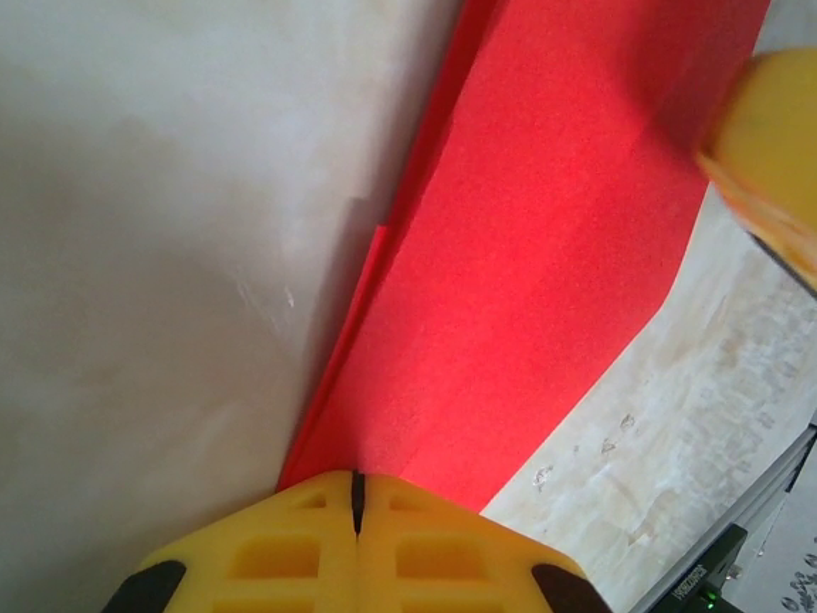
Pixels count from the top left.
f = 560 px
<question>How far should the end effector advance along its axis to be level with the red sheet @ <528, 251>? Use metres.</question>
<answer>0.024 metres</answer>
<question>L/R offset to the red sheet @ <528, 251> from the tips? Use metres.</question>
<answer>Right: 0.030 metres</answer>
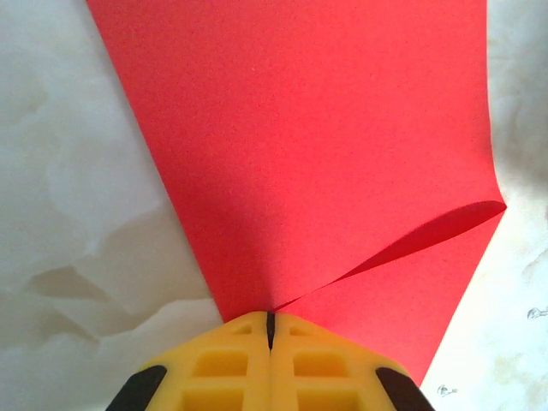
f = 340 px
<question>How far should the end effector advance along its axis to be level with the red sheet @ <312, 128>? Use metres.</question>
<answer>0.016 metres</answer>
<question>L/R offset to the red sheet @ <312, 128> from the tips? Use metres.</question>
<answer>Right: 0.010 metres</answer>
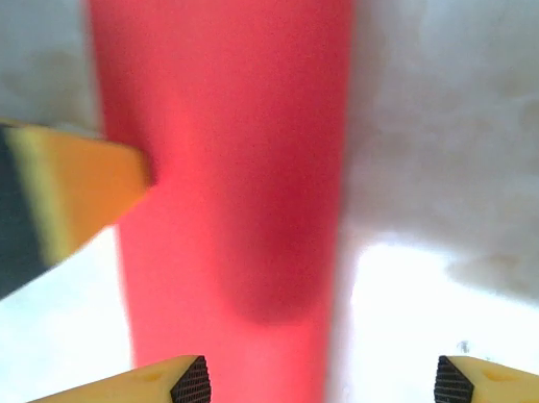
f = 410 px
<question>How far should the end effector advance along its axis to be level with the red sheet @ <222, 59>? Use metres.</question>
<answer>0.055 metres</answer>
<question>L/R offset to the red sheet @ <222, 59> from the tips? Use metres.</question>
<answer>Left: 0.028 metres</answer>
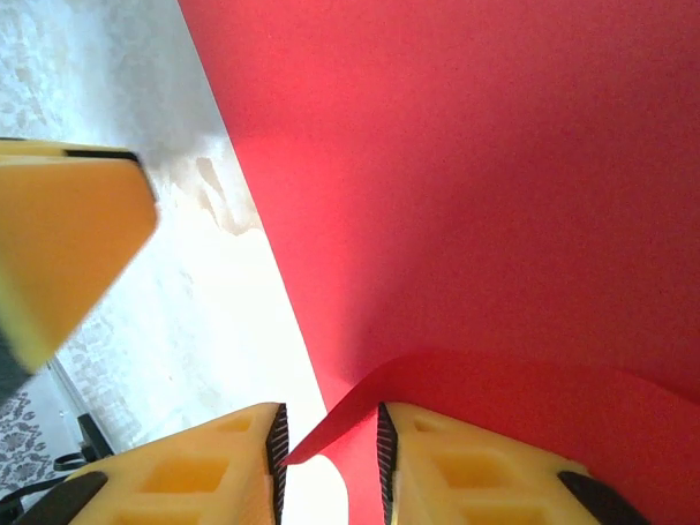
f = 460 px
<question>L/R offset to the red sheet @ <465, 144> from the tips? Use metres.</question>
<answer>Right: 0.019 metres</answer>
